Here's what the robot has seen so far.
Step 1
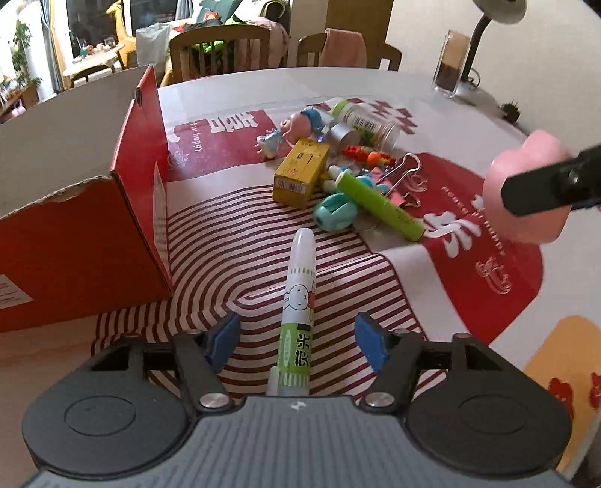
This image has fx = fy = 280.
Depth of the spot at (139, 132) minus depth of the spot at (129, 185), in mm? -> approx. 37 millimetres
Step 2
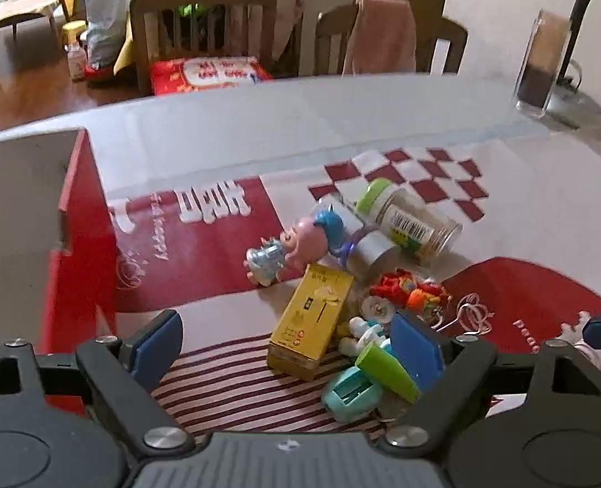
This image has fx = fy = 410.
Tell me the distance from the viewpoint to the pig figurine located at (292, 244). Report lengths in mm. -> approx. 277 millimetres
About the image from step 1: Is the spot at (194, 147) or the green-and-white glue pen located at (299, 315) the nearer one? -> the green-and-white glue pen located at (299, 315)
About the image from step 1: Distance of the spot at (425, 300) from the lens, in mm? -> approx. 189 millimetres
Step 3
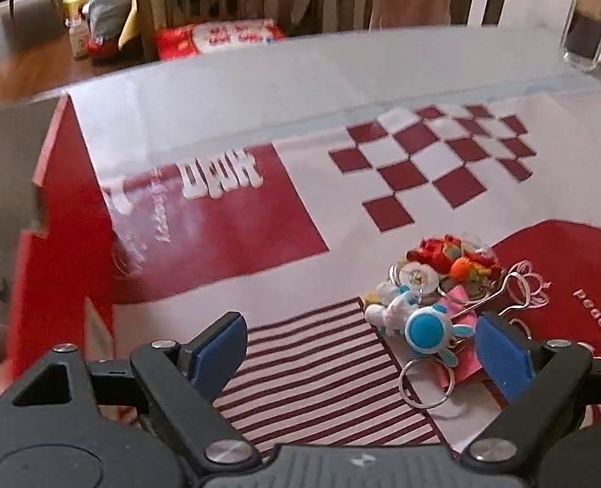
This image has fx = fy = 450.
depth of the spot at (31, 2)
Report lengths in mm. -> approx. 3144 millimetres
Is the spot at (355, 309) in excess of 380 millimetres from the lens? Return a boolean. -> false
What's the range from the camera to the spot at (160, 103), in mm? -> approx. 421 millimetres
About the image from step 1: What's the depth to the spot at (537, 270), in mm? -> approx. 220 millimetres
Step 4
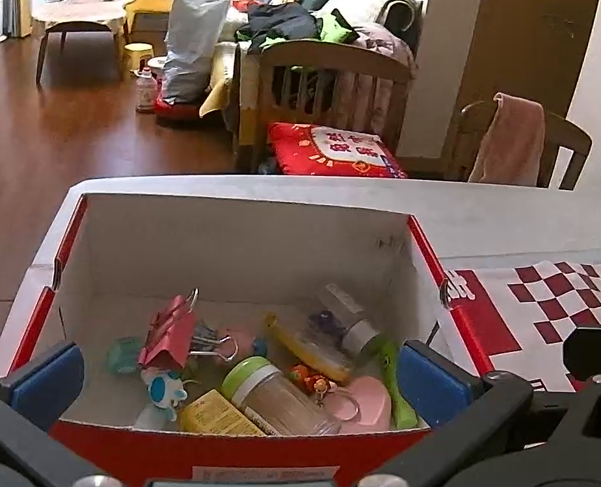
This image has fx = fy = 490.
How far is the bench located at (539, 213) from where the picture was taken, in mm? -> approx. 715 millimetres
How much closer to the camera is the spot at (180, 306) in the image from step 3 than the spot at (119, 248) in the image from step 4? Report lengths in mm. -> 131 millimetres
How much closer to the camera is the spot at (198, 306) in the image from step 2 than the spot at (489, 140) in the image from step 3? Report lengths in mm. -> 89 millimetres
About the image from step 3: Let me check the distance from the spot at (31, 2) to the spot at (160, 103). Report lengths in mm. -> approx. 4134 millimetres
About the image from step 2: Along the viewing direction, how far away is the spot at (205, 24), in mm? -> approx. 1545 millimetres
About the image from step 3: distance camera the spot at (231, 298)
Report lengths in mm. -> approx. 264 millimetres
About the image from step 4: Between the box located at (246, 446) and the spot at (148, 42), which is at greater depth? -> the spot at (148, 42)
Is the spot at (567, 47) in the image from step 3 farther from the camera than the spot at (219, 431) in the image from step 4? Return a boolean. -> true
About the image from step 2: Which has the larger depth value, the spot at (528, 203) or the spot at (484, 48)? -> the spot at (484, 48)
